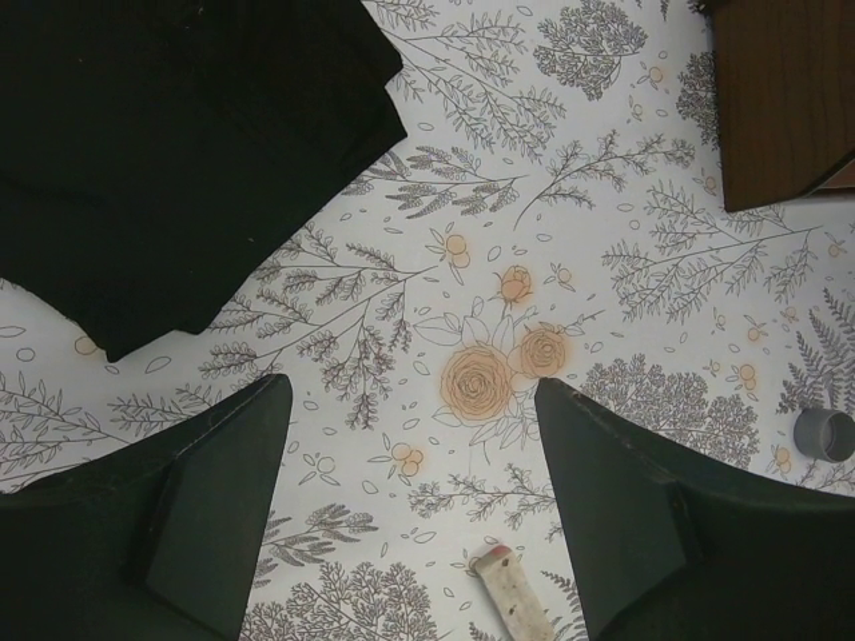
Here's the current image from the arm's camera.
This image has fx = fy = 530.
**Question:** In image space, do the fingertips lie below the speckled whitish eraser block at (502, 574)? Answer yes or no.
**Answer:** no

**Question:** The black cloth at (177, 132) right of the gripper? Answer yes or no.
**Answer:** no

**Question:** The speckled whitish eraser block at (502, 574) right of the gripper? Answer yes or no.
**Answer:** yes

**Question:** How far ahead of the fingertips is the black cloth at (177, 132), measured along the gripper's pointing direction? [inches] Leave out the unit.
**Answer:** 4.6

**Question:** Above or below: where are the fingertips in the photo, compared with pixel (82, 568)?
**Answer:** above

